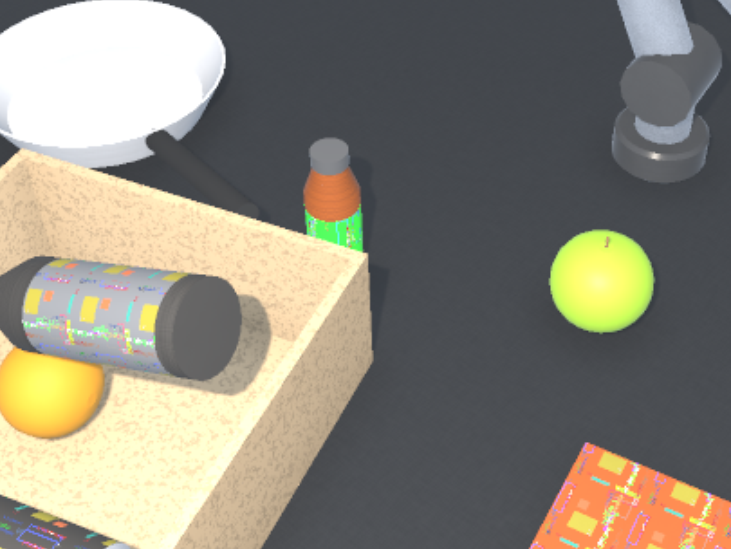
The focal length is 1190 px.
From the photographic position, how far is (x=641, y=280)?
917 mm

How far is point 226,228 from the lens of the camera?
903 mm

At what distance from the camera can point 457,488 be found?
86.7 cm

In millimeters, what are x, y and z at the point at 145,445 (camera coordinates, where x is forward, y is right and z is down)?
(904, -160, 124)

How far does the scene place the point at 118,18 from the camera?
1249mm

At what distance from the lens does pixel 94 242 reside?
99.2cm

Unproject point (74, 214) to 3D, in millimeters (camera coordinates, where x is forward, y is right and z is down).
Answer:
(977, -231, -49)

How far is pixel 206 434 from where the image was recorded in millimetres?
908

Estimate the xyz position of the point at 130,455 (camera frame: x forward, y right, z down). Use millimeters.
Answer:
(898, -169, 131)

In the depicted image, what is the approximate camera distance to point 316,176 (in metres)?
0.93

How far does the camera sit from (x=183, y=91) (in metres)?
1.20

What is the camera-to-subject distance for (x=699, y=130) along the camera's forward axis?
1.08 metres
